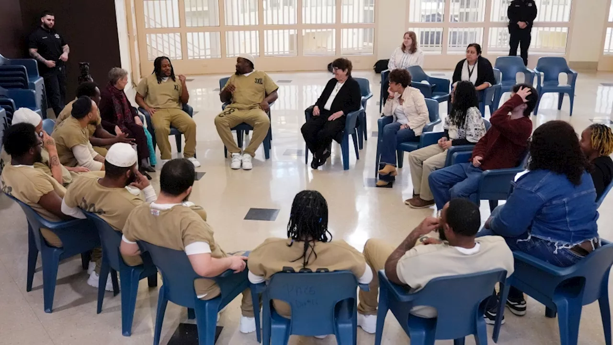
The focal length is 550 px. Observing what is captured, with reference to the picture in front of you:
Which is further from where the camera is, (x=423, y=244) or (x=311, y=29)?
(x=311, y=29)

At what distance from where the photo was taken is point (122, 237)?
7.80 feet

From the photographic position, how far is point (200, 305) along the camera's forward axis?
2.32 m

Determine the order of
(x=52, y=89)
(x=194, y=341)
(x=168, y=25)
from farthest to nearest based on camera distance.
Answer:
(x=168, y=25) > (x=52, y=89) > (x=194, y=341)

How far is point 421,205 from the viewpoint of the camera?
4223 mm

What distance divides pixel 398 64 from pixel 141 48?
564 centimetres

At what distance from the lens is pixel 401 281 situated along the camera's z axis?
2135 millimetres

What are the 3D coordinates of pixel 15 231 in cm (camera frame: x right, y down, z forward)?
(-207, 41, 390)

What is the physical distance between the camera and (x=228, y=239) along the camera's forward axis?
12.1 feet

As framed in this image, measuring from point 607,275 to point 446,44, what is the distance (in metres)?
9.42

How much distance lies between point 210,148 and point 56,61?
8.07ft

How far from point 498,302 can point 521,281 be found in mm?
170

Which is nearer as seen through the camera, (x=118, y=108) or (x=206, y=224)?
(x=206, y=224)

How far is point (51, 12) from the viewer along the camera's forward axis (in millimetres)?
7375

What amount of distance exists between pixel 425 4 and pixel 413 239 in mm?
9734

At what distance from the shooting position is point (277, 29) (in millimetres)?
10961

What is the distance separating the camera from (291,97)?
336 inches

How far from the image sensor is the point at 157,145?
528 cm

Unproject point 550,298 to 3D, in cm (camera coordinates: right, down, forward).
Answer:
(104, 53, 233)

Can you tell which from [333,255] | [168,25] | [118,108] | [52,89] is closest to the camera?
[333,255]

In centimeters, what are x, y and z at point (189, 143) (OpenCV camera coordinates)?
(-114, -28, 533)

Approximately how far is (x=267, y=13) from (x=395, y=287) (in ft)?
31.3

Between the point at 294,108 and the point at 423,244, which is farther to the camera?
the point at 294,108
